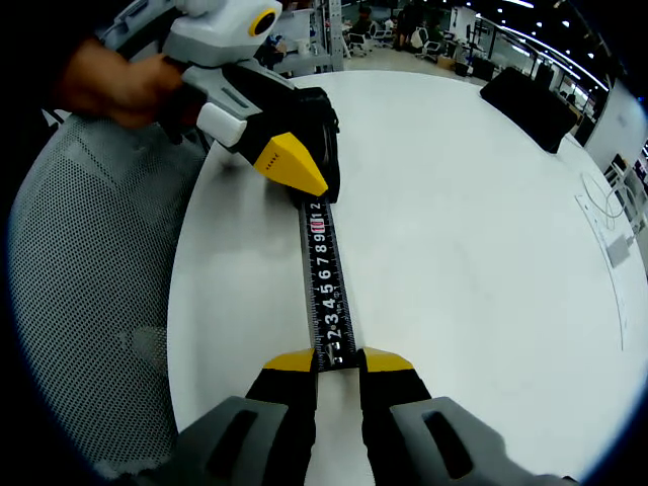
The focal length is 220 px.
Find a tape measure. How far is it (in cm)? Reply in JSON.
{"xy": [329, 316], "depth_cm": 12.2}
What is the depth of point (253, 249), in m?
0.165
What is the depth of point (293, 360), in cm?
8.7
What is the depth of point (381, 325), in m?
0.132
